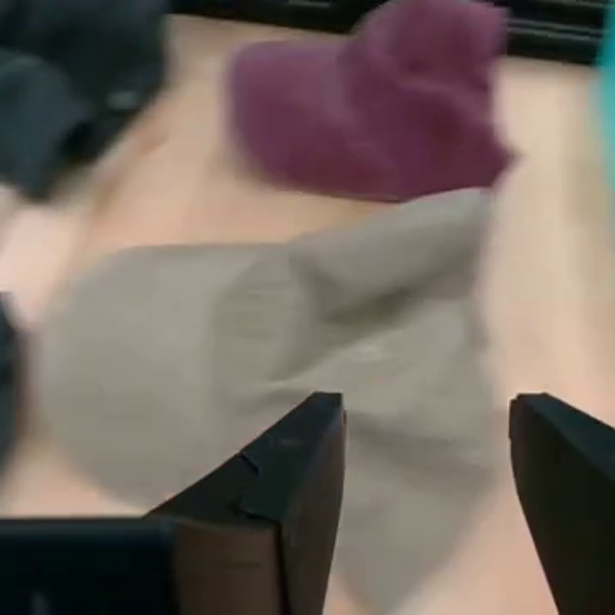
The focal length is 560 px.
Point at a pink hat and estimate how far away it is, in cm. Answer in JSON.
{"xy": [361, 113], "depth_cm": 32.1}
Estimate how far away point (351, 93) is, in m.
0.32
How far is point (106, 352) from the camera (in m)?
0.27
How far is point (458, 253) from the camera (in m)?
0.26
